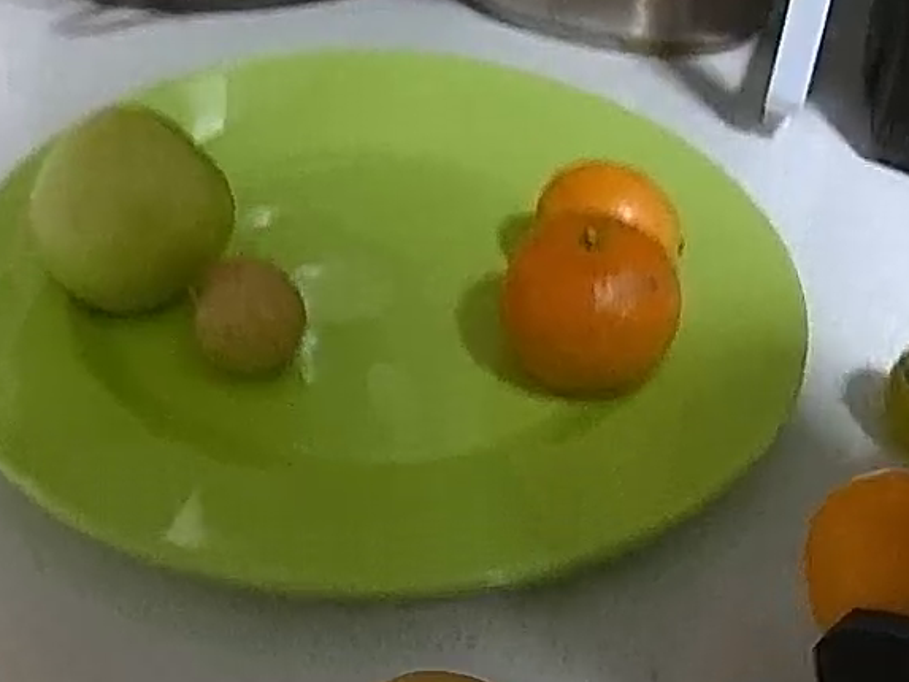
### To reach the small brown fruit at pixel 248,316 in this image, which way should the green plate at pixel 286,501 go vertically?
up

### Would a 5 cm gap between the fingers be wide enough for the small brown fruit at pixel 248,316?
yes

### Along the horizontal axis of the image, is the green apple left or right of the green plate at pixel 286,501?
left

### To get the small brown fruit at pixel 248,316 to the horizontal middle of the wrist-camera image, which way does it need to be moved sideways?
right

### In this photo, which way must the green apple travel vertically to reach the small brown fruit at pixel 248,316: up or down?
down

